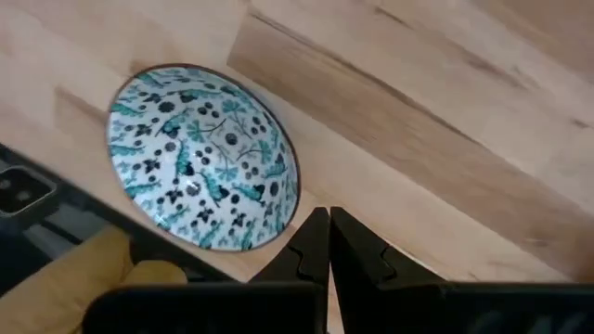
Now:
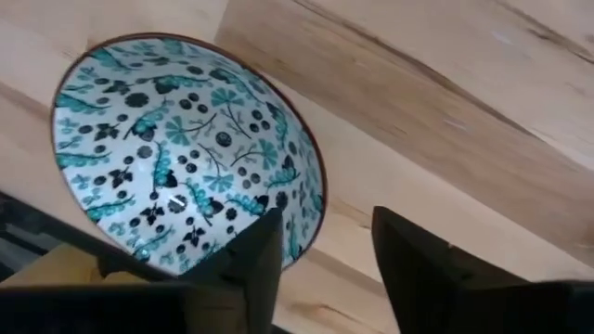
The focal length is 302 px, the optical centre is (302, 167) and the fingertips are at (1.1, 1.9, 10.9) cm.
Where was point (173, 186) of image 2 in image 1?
[190, 175]
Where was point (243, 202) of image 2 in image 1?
[245, 190]
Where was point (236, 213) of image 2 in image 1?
[239, 198]
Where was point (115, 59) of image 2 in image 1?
[153, 79]
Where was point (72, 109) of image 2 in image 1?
[122, 113]
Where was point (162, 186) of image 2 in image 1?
[183, 174]
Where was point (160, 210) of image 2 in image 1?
[180, 192]
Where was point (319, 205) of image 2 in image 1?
[296, 191]
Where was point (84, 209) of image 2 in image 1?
[125, 188]
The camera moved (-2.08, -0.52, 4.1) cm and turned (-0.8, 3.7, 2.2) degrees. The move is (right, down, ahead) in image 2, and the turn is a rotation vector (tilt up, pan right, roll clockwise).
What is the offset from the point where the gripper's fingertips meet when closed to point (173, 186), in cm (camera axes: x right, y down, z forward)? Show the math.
In image 1: (190, 175)
Lens distortion: small, but the shift is too small to rely on once the turn is undone
Estimated depth ≈ 16.7 cm
Right of the camera = (x - centre x) · depth / focal length = (173 - 302) · 16.7 / 302 = -7.1 cm
Down from the camera = (y - centre y) · depth / focal length = (186 - 167) · 16.7 / 302 = 1.1 cm
Offset = (right, down, depth) - fingertips = (-7.1, 1.1, 16.7) - (1.1, 1.9, 10.9) = (-8.2, -0.8, 5.8) cm
Between the fingers? no
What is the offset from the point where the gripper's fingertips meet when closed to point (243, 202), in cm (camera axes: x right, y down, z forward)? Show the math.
In image 1: (245, 190)
Lens distortion: small
With the camera's turn undone = (245, 190) rotated by (0.8, -3.7, -2.2) degrees = (225, 189)
Shift in x = 225 - 243 = -18 px
Pixels from centre = 225 - 302 = -77 px
Depth = (focal length · move right - pixels from centre · move ahead) / shift = (302 · (-2.08) - (-77) · 4.1) / (-18) = (-628.16 - (-315.7)) / (-18) = -312.46 / (-18) = 17.4 cm
Right of the camera = (x - centre x) · depth / focal length = (243 - 302) · 17.4 / 302 = -3.4 cm
Down from the camera = (y - centre y) · depth / focal length = (202 - 167) · 17.4 / 302 = 2.0 cm
Offset = (right, down, depth) - fingertips = (-3.4, 2.0, 17.4) - (1.1, 1.9, 10.9) = (-4.5, 0.1, 6.5) cm
Between the fingers? no
